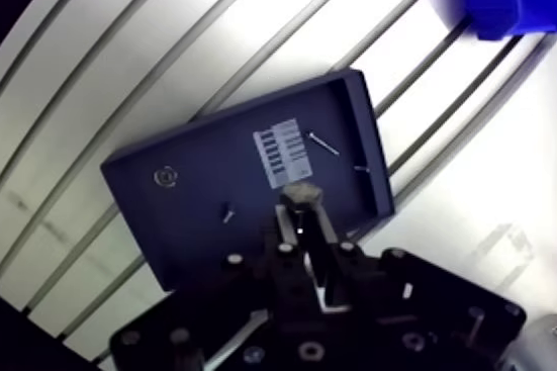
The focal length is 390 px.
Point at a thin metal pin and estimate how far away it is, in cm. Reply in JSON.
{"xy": [323, 144], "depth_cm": 30.3}
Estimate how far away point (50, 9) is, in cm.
26.6
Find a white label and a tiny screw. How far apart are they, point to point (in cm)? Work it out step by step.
White label: pixel (281, 154), depth ~ 30.9 cm
Tiny screw: pixel (228, 212), depth ~ 32.3 cm
Offset in the image plane ~ 6.4 cm
Depth offset = 32.3 - 30.9 = 1.4 cm
Total distance = sqrt(offset in the image plane**2 + depth offset**2) = sqrt(6.4**2 + 1.4**2) = 6.6 cm
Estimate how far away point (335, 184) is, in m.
0.320
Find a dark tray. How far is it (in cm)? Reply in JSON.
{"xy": [197, 193], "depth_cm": 32.0}
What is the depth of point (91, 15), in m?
0.271
